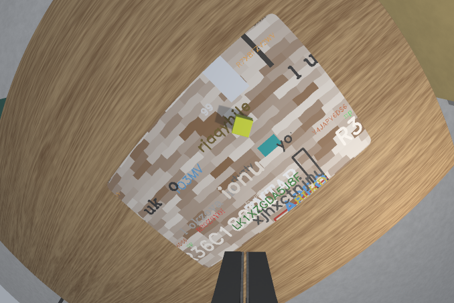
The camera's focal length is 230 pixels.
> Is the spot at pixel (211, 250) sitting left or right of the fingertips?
left
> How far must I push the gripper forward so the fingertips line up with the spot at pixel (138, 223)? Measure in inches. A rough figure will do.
11
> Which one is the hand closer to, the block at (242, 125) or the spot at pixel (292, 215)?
block at (242, 125)
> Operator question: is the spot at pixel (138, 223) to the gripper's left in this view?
yes
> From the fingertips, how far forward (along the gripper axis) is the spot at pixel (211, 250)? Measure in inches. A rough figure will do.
11
